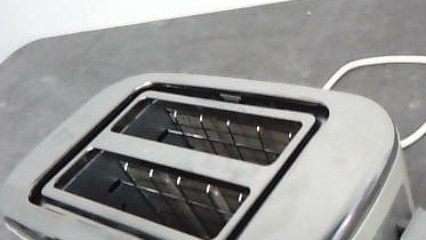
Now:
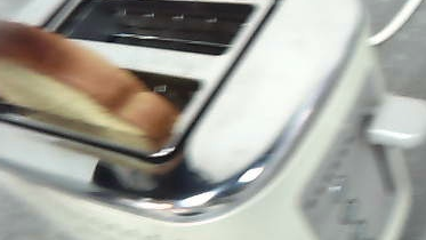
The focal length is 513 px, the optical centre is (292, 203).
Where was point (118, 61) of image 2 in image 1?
[170, 161]
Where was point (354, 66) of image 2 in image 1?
[389, 184]
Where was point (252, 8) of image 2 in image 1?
[297, 125]
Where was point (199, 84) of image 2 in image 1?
[245, 190]
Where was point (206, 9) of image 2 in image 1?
[253, 118]
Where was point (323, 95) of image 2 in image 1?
[361, 210]
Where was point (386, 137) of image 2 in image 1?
out of view
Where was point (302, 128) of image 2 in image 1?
out of view
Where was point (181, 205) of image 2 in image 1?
out of view
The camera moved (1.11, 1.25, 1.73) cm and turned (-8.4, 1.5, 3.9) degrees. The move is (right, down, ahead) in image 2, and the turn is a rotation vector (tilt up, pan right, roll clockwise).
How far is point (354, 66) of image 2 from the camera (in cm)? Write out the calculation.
Match in image 1: (389, 184)
Lens distortion: small
With the camera's turn undone = (389, 184) rotated by (8.4, -1.5, -3.9) degrees = (373, 102)
Disparity in y = 102 - 66 = 36 px
Pixels from centre = 102 - 203 = -101 px
Depth = (focal length * move down - pixels from centre * move ahead) / disparity = (513 * 1.25 - (-101) * 1.73) / 36 = (641.25 - (-174.73)) / 36 = 815.98 / 36 = 22.7 cm
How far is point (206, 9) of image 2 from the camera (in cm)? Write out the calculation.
Match in image 1: (253, 118)
Lens distortion: small
With the camera's turn undone = (253, 118) rotated by (8.4, -1.5, -3.9) degrees = (229, 41)
Disparity in y = 41 - 9 = 32 px
Pixels from centre = 41 - 203 = -162 px
Depth = (focal length * move down - pixels from centre * move ahead) / disparity = (513 * 1.25 - (-162) * 1.73) / 32 = (641.25 - (-280.26)) / 32 = 921.51 / 32 = 28.8 cm
